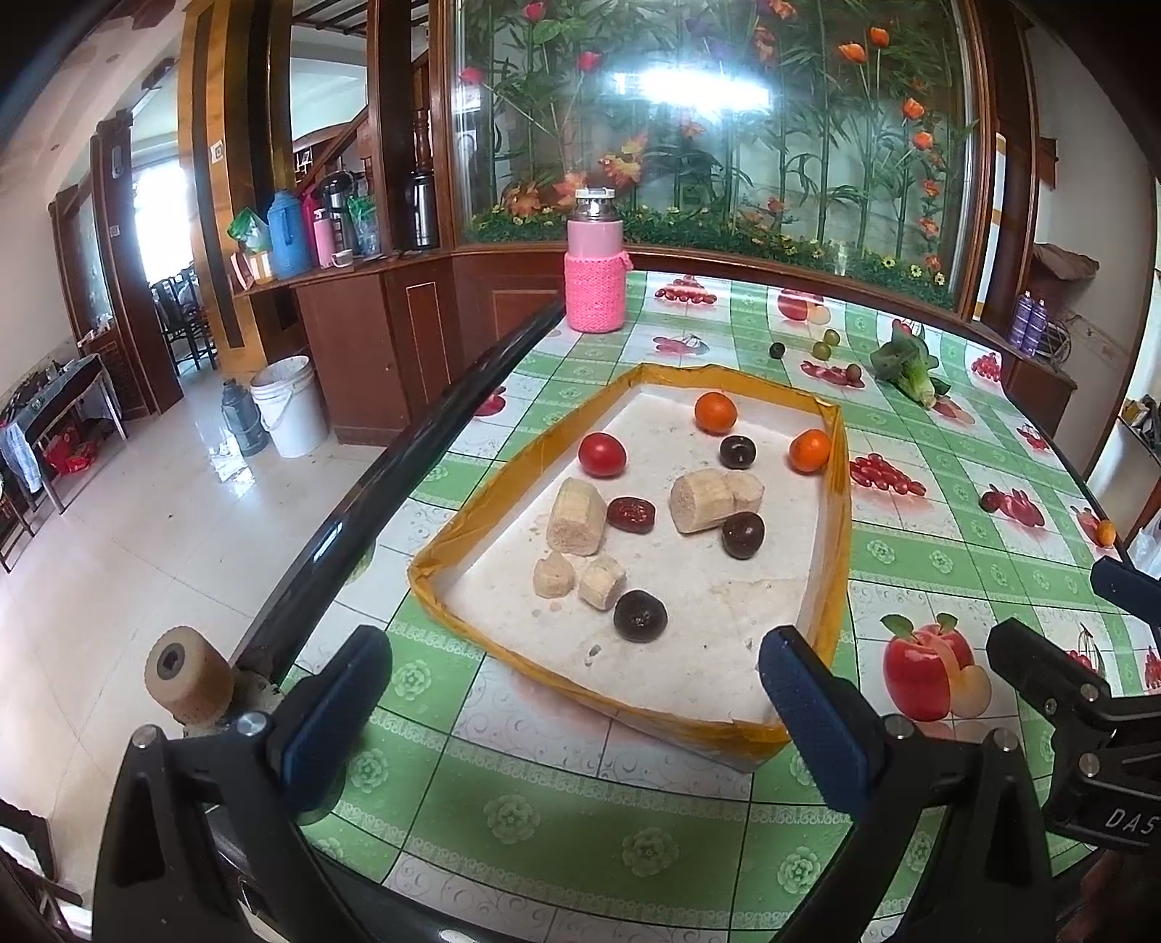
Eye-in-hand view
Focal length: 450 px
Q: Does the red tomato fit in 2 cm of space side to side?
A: no
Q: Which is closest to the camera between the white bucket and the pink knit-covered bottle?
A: Looking at the white bucket and the pink knit-covered bottle, the camera sits closer to the pink knit-covered bottle.
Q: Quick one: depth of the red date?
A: The distance from the camera to the red date is 26.3 cm.
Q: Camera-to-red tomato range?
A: In camera coordinates, the red tomato has a depth of 29.6 cm.
